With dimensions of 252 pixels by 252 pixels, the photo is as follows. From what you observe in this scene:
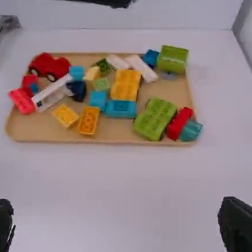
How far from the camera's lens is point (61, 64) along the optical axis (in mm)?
523

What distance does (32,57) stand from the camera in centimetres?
58.6

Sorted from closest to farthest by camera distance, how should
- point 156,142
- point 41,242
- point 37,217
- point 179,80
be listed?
point 41,242 → point 37,217 → point 156,142 → point 179,80

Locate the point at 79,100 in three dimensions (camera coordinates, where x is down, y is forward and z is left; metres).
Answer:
(-0.055, 0.483, 0.099)

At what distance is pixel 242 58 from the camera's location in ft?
1.984

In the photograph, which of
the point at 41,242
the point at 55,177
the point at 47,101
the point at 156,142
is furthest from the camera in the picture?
the point at 47,101

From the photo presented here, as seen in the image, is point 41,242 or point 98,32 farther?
point 98,32

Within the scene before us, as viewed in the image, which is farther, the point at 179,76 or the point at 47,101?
the point at 179,76

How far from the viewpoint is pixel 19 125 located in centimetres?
44.9

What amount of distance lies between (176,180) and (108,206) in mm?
126

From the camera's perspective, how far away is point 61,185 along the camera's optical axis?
38.1 cm

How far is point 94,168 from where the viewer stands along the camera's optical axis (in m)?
0.403

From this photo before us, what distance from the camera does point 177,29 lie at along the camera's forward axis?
2.225 feet

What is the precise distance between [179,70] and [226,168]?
0.238m

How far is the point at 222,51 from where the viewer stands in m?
0.621

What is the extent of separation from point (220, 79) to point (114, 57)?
0.261 meters

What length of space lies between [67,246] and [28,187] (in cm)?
11.9

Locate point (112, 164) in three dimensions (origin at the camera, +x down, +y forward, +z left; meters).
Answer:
(0.069, 0.409, 0.025)

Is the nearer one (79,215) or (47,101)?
(79,215)

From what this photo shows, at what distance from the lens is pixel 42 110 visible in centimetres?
46.7

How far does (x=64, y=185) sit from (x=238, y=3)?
2.111 feet

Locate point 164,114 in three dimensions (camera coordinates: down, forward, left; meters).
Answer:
(-0.023, 0.448, -0.074)

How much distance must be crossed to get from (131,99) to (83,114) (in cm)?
10.3
